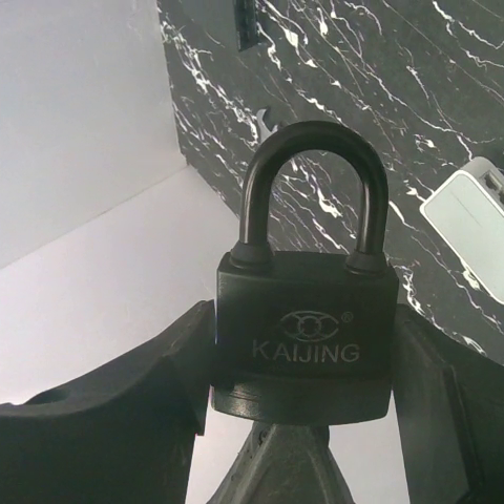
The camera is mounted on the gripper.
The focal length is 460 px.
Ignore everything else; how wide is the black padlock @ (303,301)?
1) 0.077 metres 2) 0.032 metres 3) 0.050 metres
3)
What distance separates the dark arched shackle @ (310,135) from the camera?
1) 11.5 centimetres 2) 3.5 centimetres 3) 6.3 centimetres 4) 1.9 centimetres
1)
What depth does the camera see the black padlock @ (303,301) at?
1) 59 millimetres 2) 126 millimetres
2)
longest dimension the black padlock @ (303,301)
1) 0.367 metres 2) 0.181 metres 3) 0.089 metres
3)
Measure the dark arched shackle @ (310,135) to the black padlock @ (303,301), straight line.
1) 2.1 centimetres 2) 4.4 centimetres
2)
